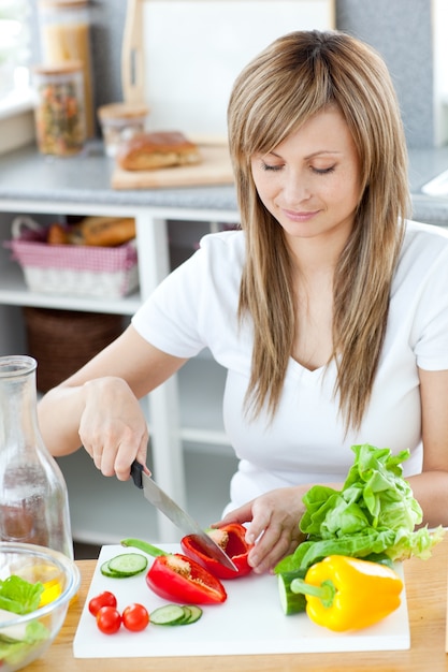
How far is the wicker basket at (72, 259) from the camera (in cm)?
290.9
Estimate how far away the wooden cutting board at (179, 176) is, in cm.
275.2
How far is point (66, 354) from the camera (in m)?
3.080
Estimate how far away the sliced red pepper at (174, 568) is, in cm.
160.7
